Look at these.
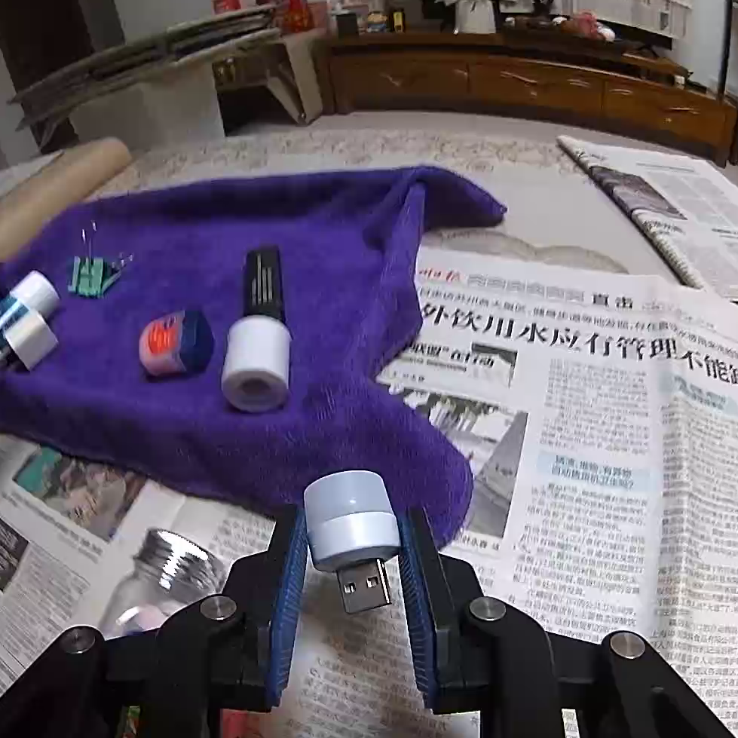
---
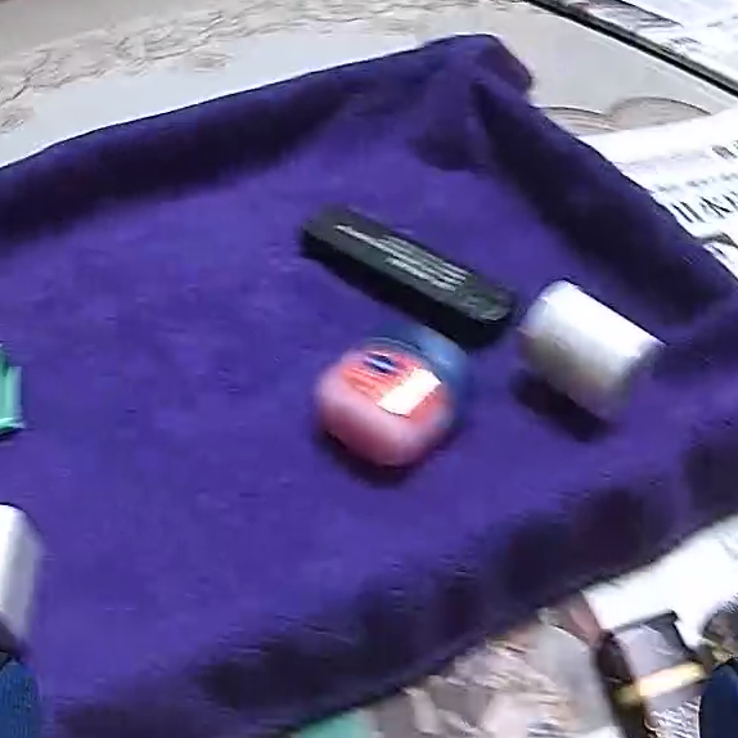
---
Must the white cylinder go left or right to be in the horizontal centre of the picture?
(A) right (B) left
(B) left
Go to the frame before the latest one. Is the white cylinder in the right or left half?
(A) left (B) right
(A) left
